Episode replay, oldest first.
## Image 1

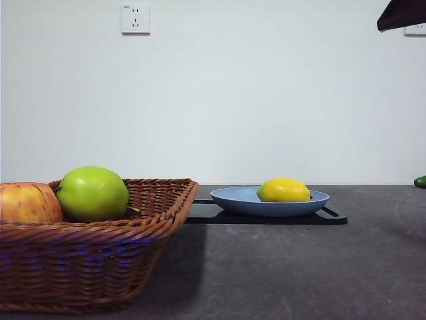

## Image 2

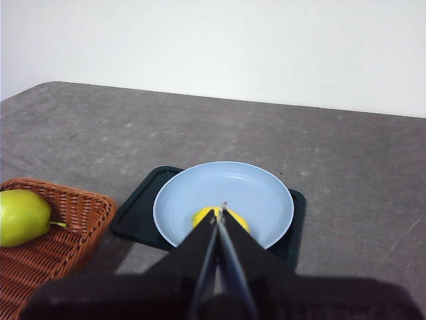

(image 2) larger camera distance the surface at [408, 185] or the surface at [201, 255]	surface at [408, 185]
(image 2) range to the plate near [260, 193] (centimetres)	47
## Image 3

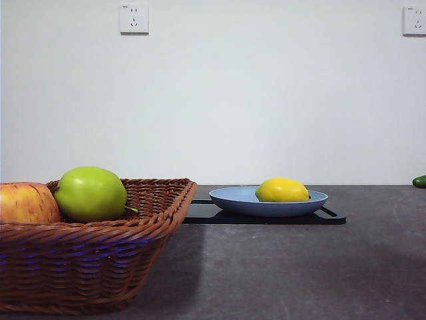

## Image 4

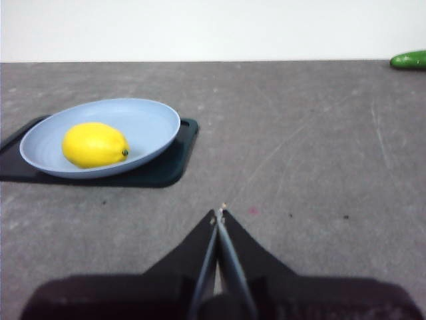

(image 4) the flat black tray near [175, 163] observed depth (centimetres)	37
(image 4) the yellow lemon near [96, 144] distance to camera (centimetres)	33
